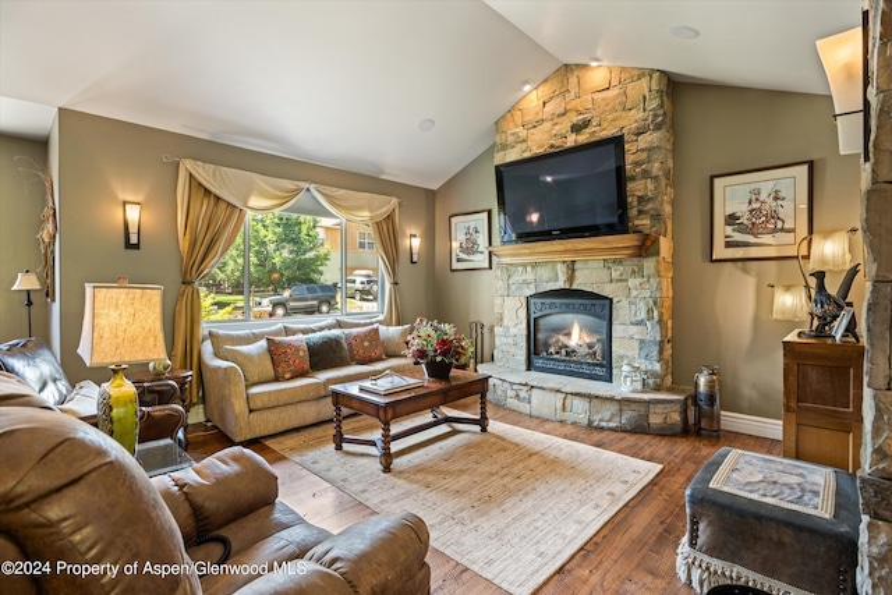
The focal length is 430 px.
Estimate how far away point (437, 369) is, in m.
3.654
